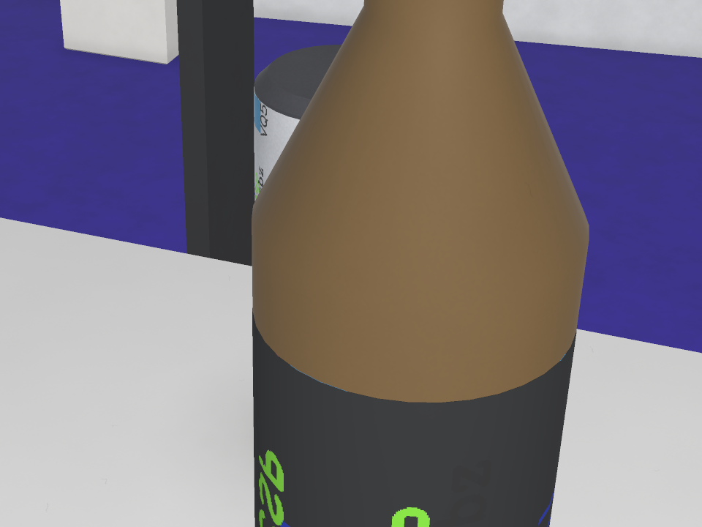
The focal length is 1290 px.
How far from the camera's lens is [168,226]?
217.4 centimetres

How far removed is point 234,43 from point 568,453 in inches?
44.53

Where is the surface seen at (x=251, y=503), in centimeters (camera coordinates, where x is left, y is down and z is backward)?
(3.2, 7.7, -41.6)

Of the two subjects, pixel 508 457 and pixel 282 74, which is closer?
pixel 508 457

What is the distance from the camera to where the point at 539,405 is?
0.849ft

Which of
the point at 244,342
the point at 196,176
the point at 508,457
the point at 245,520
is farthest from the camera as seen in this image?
the point at 196,176

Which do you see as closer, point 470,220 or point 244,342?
point 470,220

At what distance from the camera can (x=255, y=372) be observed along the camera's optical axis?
0.27m

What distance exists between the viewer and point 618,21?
9.558ft

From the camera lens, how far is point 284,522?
27.8 centimetres

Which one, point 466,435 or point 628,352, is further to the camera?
point 628,352

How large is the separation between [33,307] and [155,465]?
4.46 inches

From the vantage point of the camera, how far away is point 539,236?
0.793 ft

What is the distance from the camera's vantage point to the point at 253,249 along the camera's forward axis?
10.30 inches

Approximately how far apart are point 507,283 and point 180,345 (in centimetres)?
27.3

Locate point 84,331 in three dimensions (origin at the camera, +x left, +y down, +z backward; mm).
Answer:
(103, 26, -499)

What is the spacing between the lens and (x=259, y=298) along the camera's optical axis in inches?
10.28

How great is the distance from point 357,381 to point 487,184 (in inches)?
1.77

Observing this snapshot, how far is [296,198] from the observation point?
246mm

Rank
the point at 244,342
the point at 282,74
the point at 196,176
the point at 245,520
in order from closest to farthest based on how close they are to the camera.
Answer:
the point at 282,74 → the point at 245,520 → the point at 244,342 → the point at 196,176

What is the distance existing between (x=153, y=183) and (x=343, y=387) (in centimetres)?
209.7

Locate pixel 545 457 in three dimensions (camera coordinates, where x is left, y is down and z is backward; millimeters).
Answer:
(-41, 41, -271)
